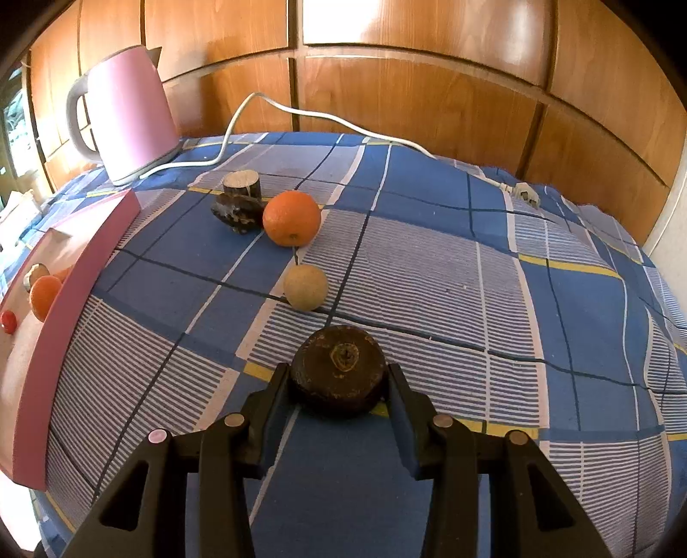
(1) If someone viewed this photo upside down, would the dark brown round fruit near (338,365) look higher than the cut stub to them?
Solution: yes
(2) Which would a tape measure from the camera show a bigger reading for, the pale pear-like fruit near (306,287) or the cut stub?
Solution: the cut stub
